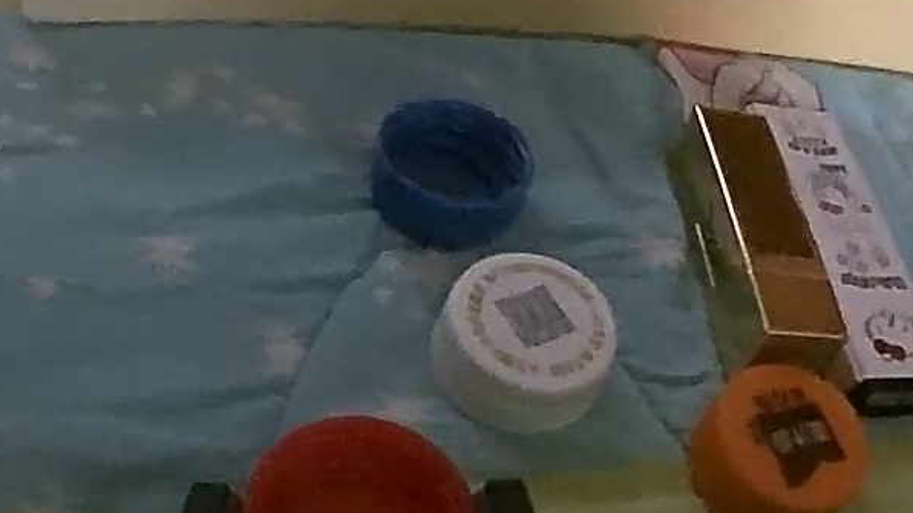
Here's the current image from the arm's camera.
Should the orange cap at pixel 775,457 be moved right or left so that it lands in the horizontal middle of the photo?
=> left
To get to the orange cap at pixel 775,457 in this view, which way must the white cap at pixel 529,333 slide, left or right?
=> right
Up or down: where is the white cap at pixel 529,333 in the image relative to the orange cap at pixel 775,457?
=> up
The orange cap at pixel 775,457 is the destination. Which way should the blue cap at pixel 452,167 be pushed: left or right?
=> right
Is the white cap at pixel 529,333 narrow enough for gripper fingers that max out at 5cm?
=> yes
